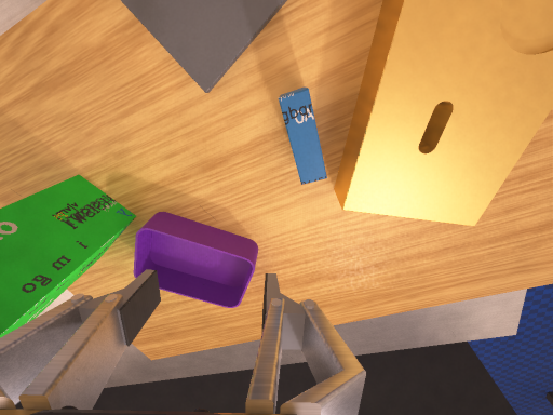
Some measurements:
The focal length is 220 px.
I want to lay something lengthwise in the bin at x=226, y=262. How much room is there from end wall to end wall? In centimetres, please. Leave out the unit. 10.5
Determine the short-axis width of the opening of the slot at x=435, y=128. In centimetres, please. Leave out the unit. 1.1
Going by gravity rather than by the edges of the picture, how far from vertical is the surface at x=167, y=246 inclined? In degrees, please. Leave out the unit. 90
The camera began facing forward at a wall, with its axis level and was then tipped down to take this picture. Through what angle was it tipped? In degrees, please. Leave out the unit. 61
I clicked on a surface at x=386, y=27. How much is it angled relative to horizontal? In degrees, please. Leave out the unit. 90
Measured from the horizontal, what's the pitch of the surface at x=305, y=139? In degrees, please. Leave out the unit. 0
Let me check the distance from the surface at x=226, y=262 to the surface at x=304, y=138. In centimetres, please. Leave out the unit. 16.0
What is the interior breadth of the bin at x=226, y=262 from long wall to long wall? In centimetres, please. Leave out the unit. 7.0
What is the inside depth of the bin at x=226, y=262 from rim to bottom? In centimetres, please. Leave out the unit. 2.6
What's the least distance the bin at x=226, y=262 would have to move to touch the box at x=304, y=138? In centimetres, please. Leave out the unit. 8.9
